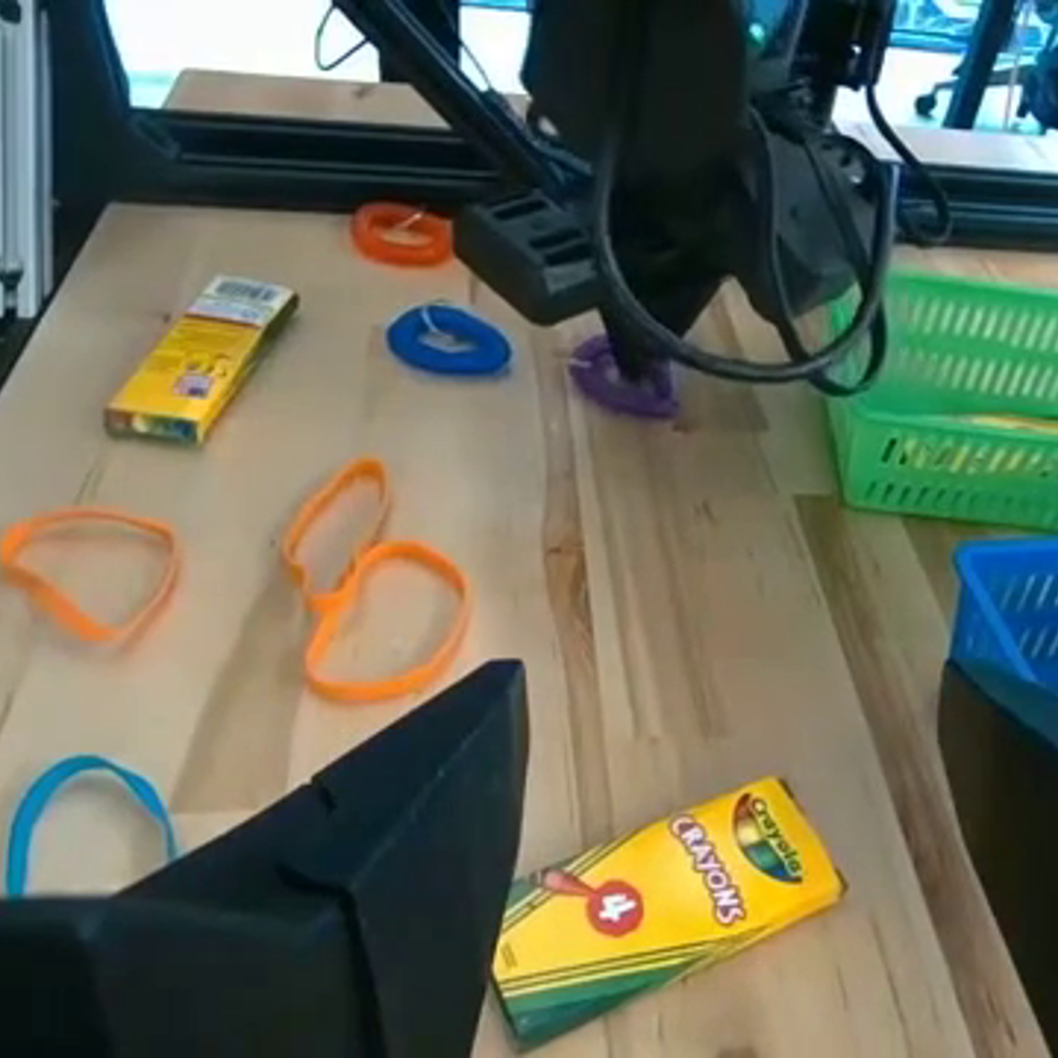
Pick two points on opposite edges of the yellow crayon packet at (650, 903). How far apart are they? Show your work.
Physical size ≈ 3.8 cm
Edge pixels: (620, 837), (683, 973)
Size in pixels = √((683 - 620)² + (973 - 837)²) = 150 px
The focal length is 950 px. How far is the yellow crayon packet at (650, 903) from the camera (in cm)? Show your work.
Distance = focal length · physical size / size in pixels = 950 · 3.8 / 150 = 24.1 cm
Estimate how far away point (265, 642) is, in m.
0.309
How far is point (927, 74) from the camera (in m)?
2.907
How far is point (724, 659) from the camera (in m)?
0.329
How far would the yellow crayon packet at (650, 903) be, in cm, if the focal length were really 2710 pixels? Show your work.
Distance = focal length · physical size / size in pixels = 2710 · 3.8 / 150 = 68.7 cm
